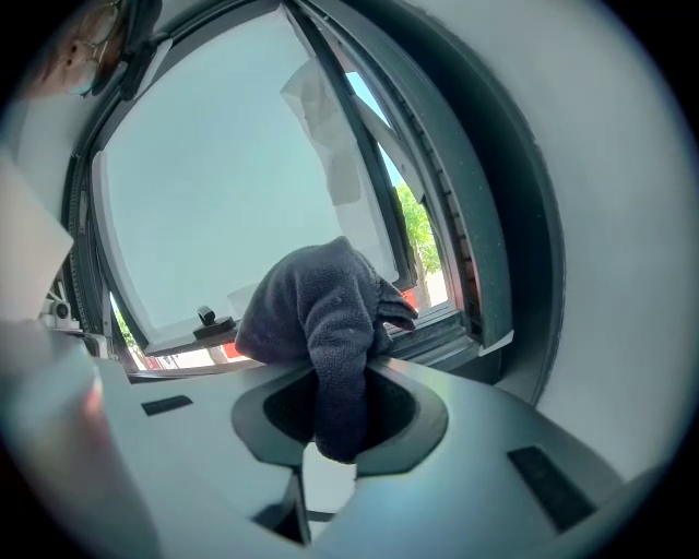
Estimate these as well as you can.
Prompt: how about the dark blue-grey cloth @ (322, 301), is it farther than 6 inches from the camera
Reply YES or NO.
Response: NO

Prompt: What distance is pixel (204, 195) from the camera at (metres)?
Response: Somewhere near 0.246 metres.

